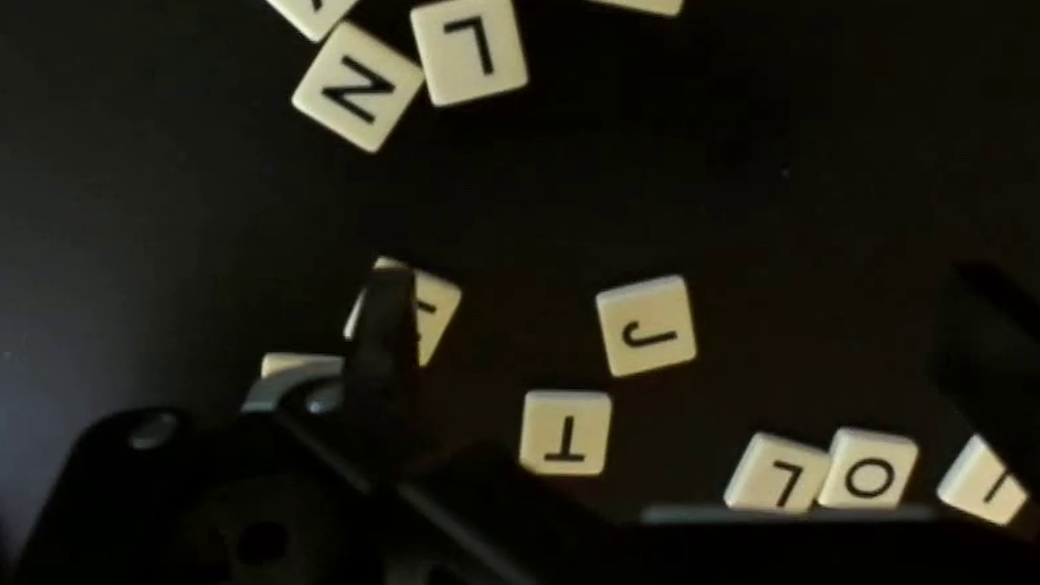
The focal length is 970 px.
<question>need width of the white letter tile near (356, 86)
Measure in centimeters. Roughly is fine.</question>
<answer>2 cm</answer>
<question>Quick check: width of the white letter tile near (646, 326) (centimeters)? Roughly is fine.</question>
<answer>2 cm</answer>
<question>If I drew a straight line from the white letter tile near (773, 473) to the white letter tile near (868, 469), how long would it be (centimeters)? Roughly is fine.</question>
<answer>2 cm</answer>
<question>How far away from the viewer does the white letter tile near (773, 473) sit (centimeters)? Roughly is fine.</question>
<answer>22 cm</answer>
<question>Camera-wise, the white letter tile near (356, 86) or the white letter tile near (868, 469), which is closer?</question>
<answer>the white letter tile near (356, 86)</answer>
